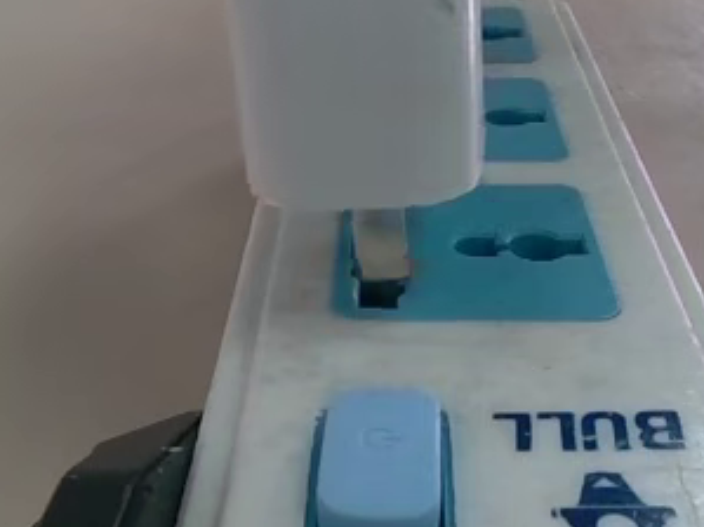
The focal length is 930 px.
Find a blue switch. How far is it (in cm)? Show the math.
Pixel: (377, 471)
Endpoints: (316, 471), (446, 471)
Apparent span = 446 − 316 = 130 px
Physical span ≈ 1.1 cm
Distance from the camera = focal length × physical span ÷ apparent span = 930 × 1.1 ÷ 130 = 7.9 cm
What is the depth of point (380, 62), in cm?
8.2
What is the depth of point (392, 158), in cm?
9.1
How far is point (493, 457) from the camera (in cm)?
8.8
